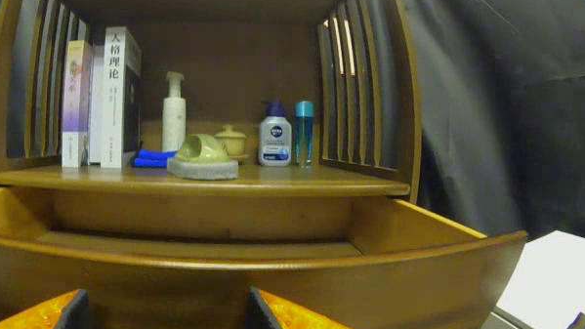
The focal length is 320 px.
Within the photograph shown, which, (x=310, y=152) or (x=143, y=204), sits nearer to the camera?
(x=143, y=204)

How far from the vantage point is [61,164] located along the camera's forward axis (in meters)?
0.433

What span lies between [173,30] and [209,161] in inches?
17.96

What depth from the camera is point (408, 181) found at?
393 millimetres

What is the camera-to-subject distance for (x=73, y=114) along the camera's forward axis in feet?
1.315

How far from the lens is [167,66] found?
2.050 ft

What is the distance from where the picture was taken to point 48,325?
0.080 m

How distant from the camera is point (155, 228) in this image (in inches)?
16.14

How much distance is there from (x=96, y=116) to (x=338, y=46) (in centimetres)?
48.1

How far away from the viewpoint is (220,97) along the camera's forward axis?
658 mm

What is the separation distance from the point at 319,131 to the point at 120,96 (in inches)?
16.73

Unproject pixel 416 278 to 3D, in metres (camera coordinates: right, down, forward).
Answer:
(0.084, 0.077, 0.180)

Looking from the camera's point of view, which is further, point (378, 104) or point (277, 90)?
point (277, 90)

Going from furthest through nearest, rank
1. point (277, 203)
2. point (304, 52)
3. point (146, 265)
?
point (304, 52), point (277, 203), point (146, 265)

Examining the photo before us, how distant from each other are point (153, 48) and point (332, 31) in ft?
1.277

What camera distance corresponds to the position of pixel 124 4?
496 millimetres

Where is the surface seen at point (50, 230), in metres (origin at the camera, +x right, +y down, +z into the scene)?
(-0.349, 0.118, 0.364)

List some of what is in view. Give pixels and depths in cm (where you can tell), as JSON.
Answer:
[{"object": "curved-front brown wooden drawer", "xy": [187, 273], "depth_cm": 13.7}, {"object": "blue cloth", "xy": [151, 162], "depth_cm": 47.0}, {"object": "wooden cabinet", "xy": [10, 60], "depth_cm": 27.9}, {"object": "slim teal bottle", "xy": [303, 133], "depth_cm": 62.0}, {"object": "white pump bottle", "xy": [175, 111], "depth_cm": 54.0}, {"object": "wooden countertop", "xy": [323, 181]}]
